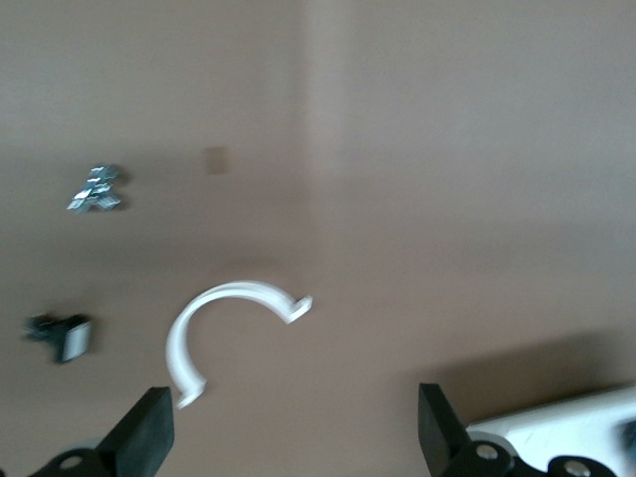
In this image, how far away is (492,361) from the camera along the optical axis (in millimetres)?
534

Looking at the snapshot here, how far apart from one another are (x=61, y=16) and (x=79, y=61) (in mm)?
44

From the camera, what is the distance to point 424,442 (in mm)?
140

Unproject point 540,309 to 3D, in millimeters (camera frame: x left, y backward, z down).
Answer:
(-281, -518, 89)

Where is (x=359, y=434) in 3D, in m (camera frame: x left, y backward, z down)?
(-0.056, -0.553, 0.262)

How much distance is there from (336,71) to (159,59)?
0.185 metres

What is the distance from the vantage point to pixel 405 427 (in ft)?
1.815

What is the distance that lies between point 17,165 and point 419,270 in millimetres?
466

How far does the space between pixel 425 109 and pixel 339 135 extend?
99mm

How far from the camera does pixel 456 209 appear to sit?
0.483m

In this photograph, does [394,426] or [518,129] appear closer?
[518,129]

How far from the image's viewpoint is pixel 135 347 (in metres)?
0.509

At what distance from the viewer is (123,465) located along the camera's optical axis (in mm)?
117

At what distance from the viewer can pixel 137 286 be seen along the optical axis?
19.30 inches

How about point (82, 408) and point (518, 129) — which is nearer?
point (518, 129)

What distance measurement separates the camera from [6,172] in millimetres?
453

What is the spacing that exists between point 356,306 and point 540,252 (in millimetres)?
233

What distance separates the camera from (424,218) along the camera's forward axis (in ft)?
1.587

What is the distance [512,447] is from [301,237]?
0.392 meters

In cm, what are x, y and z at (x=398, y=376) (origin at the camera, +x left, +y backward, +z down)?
(-10.4, -53.4, 17.8)

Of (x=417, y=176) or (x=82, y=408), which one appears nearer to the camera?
(x=417, y=176)
